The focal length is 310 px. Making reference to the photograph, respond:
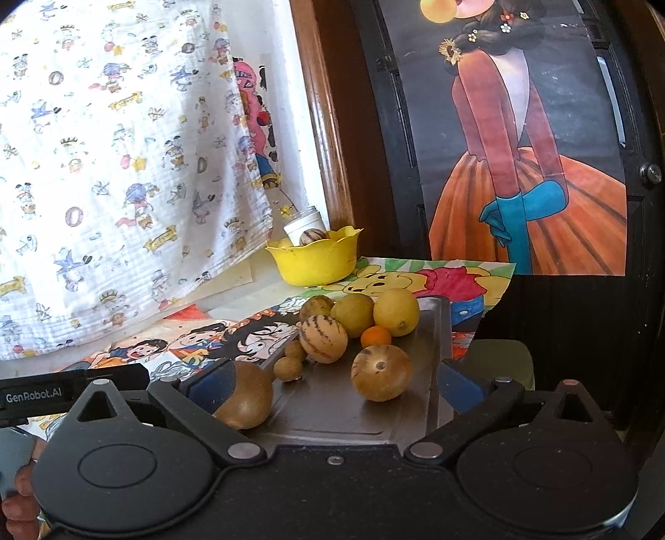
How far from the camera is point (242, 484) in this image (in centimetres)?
4.6

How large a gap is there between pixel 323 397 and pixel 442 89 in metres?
0.822

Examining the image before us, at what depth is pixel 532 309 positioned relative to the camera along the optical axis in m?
0.740

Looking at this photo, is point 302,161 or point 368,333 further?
point 302,161

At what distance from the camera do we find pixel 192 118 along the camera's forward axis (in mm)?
501

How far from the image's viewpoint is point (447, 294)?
480mm

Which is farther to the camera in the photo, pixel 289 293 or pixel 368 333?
pixel 289 293

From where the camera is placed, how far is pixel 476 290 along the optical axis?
0.470 m

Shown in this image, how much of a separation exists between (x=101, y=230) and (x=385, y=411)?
19.39 inches

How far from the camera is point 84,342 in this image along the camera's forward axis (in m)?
0.389

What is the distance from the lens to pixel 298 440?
0.217 metres

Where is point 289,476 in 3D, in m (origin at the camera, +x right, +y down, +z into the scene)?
(-0.008, 0.035, 0.049)

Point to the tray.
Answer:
[437, 332]

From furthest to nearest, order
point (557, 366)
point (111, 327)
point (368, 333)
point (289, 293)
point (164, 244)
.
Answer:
point (557, 366) > point (289, 293) > point (164, 244) > point (111, 327) > point (368, 333)

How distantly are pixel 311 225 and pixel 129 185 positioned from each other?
1.189 ft

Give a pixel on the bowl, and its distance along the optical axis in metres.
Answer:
(316,260), 0.596 metres

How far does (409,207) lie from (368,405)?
739 mm

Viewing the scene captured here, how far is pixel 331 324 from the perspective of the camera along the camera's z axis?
0.326 m

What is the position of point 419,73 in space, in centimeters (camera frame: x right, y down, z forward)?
(23.8, -60.2, 70.5)
